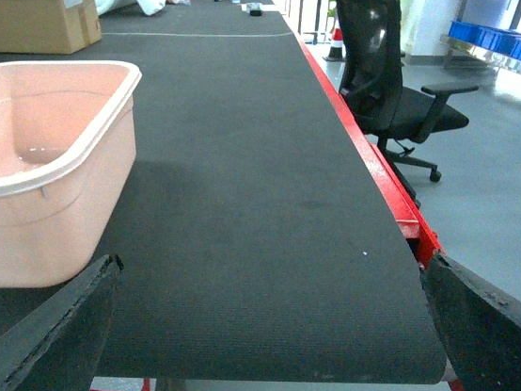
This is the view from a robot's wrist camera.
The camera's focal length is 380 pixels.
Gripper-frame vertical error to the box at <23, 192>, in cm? Down: 7.4 centimeters.
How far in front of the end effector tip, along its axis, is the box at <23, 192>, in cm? About 15.3 centimeters.
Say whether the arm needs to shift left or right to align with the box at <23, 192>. Left.
